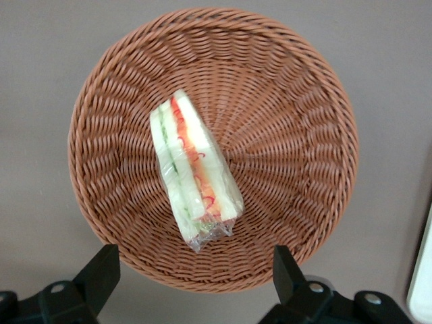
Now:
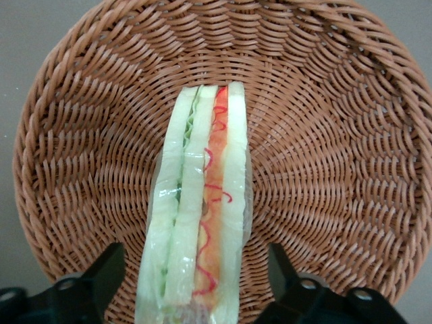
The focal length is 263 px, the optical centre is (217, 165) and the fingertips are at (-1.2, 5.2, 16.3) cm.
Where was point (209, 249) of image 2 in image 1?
[203, 185]
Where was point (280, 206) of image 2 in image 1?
[256, 163]
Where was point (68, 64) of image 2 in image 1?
[80, 137]
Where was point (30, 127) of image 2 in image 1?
[79, 185]
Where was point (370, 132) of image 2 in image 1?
[302, 93]
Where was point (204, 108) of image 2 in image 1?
[167, 116]
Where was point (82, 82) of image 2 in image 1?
[93, 143]
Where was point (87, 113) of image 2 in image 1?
[105, 160]
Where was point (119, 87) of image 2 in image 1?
[115, 134]
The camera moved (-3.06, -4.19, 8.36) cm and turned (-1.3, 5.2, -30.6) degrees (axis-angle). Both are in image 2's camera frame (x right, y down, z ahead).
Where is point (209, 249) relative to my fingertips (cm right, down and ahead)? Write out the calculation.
Match in image 1: (203, 185)
Lens distortion: small
Corrected for the turn = (203, 185) rotated by (1.3, -5.2, 30.6) degrees = (173, 163)
Parallax in y = 163 − 249 = -86 px
Pixels from centre = 163 − 165 = -2 px
Depth = (focal length × move down − pixels from centre × move ahead) / parallax = (263 × (-4.19) − (-2) × 8.36) / (-86) = (-1101.97 − (-16.72)) / (-86) = -1085.25 / (-86) = 12.6 cm
Right of the camera = (x − centre x) × depth / focal length = (209 − 217) × 12.6 / 263 = -0.4 cm
Down from the camera = (y − centre y) × depth / focal length = (249 − 165) × 12.6 / 263 = 4.0 cm
From the fingertips = (right, down, depth) − fingertips = (-0.4, 4.0, 12.6) − (-1.2, 5.2, 16.3) = (0.8, -1.2, -3.7) cm
Is that point where the fingertips would close? maybe
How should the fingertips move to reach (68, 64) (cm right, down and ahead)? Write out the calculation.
Match in image 1: (80, 137)
Lens distortion: small
Corrected for the turn = (80, 137) rotated by (1.3, -5.2, 30.6) degrees = (86, 54)
Parallax in x = 86 − 68 = 18 px
Pixels from centre = 86 − 217 = -131 px
Depth = (focal length × move right − pixels from centre × move ahead) / parallax = (263 × (-3.06) − (-131) × 8.36) / 18 = (-804.78 − (-1095.16)) / 18 = 290.38 / 18 = 16.1 cm
Right of the camera = (x − centre x) × depth / focal length = (68 − 217) × 16.1 / 263 = -9.1 cm
Down from the camera = (y − centre y) × depth / focal length = (64 − 165) × 16.1 / 263 = -6.2 cm
From the fingertips = (right, down, depth) − fingertips = (-9.1, -6.2, 16.1) − (-1.2, 5.2, 16.3) = (-7.9, -11.4, -0.2) cm
Is that point where the fingertips would close? no
